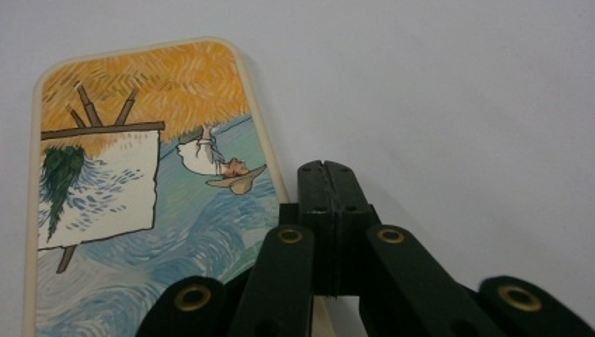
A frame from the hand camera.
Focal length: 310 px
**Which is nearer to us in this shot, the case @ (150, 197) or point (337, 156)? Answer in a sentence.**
Between the case @ (150, 197) and point (337, 156), the one more in the foreground is the case @ (150, 197).

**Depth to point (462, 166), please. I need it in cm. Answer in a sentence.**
The distance from the camera to point (462, 166) comes out to 12.7 cm.

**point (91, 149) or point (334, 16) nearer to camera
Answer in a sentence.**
Checking point (91, 149) against point (334, 16), the one with less depth is point (91, 149).

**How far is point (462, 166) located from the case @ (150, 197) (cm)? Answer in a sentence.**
Measured in 3D, the distance from point (462, 166) to the case @ (150, 197) is 12.0 cm.

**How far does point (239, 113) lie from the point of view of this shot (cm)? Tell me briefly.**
The photo places point (239, 113) at a depth of 10.9 cm.

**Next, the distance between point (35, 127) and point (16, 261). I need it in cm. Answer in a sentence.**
The actual distance between point (35, 127) and point (16, 261) is close to 5.5 cm.

